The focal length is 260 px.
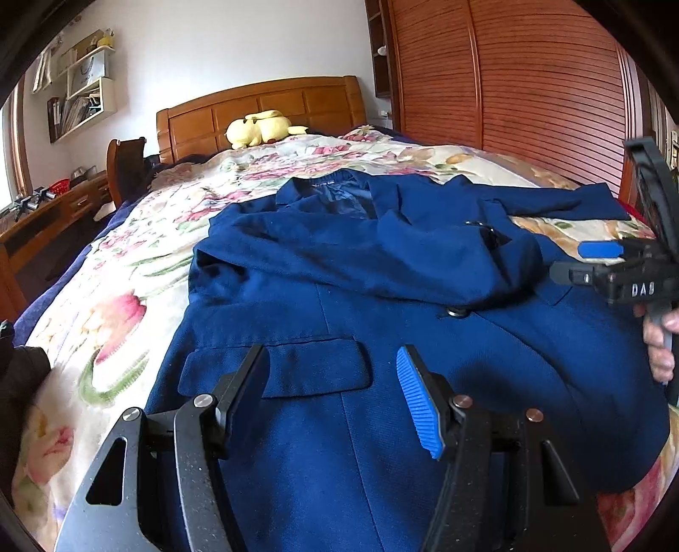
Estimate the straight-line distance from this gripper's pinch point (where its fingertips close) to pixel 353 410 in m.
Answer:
0.04

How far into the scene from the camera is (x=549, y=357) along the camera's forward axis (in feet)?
0.47

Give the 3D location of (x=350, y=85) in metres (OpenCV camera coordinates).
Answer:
(0.123, -1.432, 1.474)

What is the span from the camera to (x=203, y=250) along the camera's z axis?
0.28 metres

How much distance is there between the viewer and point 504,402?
12.5 centimetres

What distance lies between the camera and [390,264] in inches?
9.73

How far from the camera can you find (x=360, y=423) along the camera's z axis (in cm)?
13.1

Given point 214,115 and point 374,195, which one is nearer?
point 374,195

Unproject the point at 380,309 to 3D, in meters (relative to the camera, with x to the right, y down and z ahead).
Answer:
(0.038, 0.019, 0.208)

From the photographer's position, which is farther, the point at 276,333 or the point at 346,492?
the point at 276,333

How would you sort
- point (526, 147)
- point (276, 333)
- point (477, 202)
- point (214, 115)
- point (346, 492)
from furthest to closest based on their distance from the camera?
point (214, 115)
point (526, 147)
point (477, 202)
point (276, 333)
point (346, 492)

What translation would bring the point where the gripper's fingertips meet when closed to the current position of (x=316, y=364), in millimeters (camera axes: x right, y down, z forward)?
(-11, 17, 36)

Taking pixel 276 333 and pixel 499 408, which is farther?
pixel 276 333

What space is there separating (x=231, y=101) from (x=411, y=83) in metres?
1.14

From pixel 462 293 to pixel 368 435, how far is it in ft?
0.45

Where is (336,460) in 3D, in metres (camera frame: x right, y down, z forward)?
(0.002, 0.090, 0.114)

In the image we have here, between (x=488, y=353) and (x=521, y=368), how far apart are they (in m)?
0.03

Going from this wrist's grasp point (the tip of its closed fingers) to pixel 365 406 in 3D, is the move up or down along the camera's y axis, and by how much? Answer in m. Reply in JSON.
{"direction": "down", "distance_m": 0.036}

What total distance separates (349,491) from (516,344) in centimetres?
15.3

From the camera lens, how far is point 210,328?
19.2 centimetres

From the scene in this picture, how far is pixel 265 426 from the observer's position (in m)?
0.13

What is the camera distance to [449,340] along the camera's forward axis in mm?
174

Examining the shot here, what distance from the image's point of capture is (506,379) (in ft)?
0.45

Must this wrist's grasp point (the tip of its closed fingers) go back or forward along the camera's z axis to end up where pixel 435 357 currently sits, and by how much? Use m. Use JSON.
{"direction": "forward", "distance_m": 0.033}

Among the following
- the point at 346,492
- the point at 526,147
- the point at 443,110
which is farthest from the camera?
the point at 443,110

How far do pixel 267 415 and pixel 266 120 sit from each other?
1538mm

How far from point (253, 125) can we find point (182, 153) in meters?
0.55
